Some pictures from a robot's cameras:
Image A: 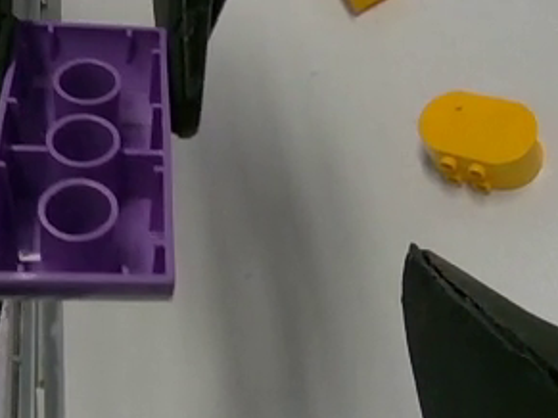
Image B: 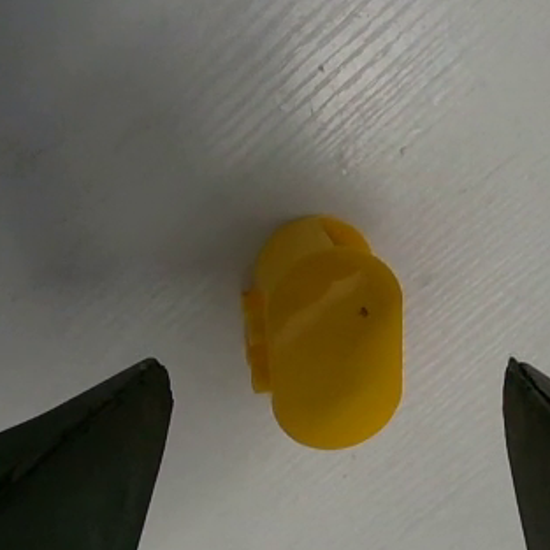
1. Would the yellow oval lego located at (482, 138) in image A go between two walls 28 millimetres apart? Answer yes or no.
no
